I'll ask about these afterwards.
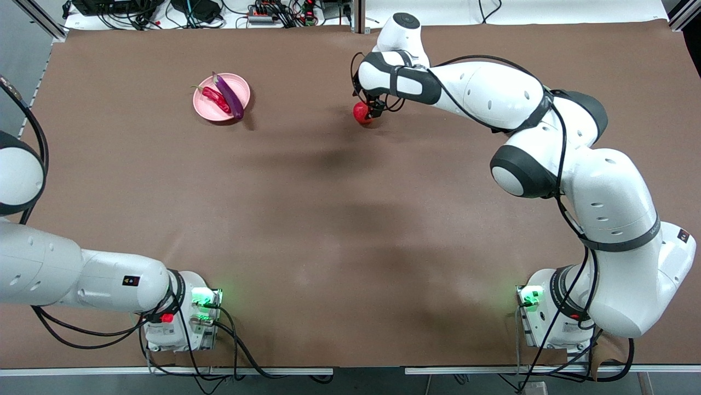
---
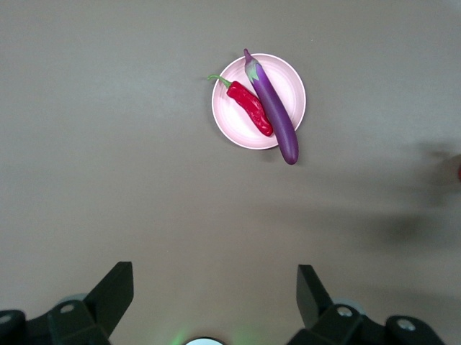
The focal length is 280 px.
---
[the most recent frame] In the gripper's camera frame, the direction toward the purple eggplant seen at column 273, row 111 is up.
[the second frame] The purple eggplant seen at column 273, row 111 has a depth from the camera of 557 mm.
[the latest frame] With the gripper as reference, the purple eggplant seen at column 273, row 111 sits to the right.
